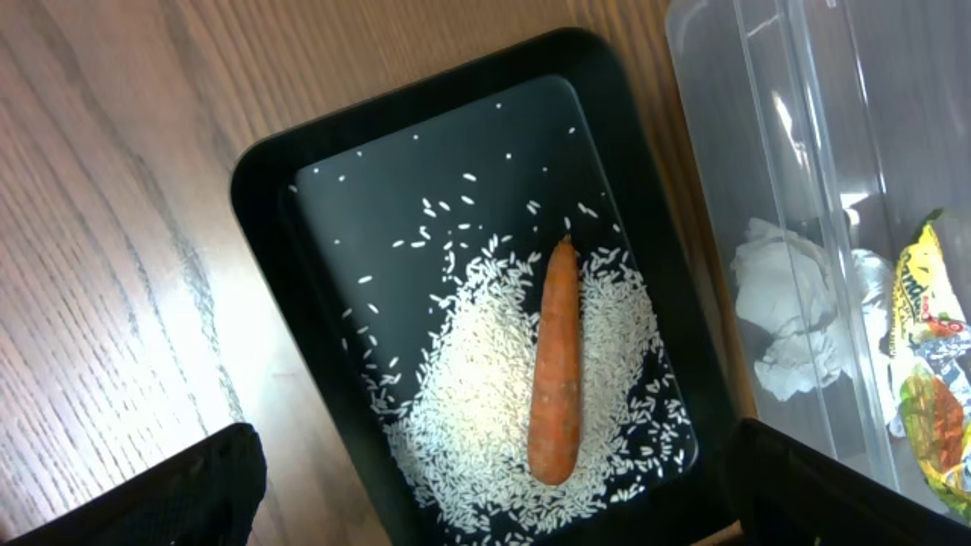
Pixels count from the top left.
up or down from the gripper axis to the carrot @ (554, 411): down
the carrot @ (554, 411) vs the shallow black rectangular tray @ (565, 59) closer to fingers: the carrot
